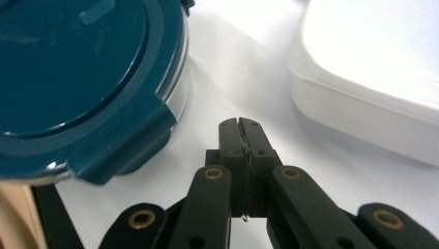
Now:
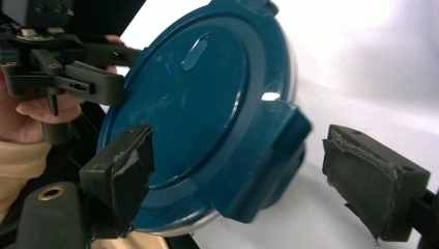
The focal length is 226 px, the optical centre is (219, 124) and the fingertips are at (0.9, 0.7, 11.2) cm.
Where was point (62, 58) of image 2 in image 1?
out of view
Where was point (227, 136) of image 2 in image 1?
[103, 107]
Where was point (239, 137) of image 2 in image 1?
[112, 112]
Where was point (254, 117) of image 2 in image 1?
[130, 100]
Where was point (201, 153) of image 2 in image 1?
[71, 114]
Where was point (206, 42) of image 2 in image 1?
[115, 2]
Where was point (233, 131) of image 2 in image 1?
[109, 104]
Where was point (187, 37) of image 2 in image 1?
out of view
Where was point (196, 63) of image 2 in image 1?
[97, 20]
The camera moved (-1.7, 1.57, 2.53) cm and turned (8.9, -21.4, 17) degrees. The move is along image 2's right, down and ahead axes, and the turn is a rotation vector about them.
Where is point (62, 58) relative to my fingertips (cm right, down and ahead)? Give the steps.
In image 1: out of view, so can't triangulate
Depth ≈ 19.4 cm
Right of the camera = (x - centre x) × depth / focal length = (62 - 219) × 19.4 / 226 = -13.5 cm
Down from the camera = (y - centre y) × depth / focal length = (58 - 124) × 19.4 / 226 = -5.7 cm
Offset = (right, down, depth) - fingertips = (-13.5, -5.7, 19.4) - (0.9, 0.7, 11.2) = (-14.4, -6.4, 8.2) cm
Between the fingers? no
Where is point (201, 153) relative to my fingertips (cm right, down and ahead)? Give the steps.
In image 1: (71, 114)
Lens distortion: small
Corrected for the turn = (71, 114) rotated by (-8.9, 21.4, -17) degrees = (177, 175)
Disparity in x = 177 - 201 = -24 px
Pixels from centre = 177 - 219 = -42 px
Depth = (focal length × move right - pixels from centre × move ahead) / disparity = (226 × (-1.7) - (-42) × 2.53) / (-24) = (-384.2 - (-106.26)) / (-24) = -277.94 / (-24) = 11.6 cm
Right of the camera = (x - centre x) × depth / focal length = (201 - 219) × 11.6 / 226 = -0.9 cm
Down from the camera = (y - centre y) × depth / focal length = (153 - 124) × 11.6 / 226 = 1.5 cm
Offset = (right, down, depth) - fingertips = (-0.9, 1.5, 11.6) - (0.9, 0.7, 11.2) = (-1.8, 0.8, 0.4) cm
Between the fingers? yes
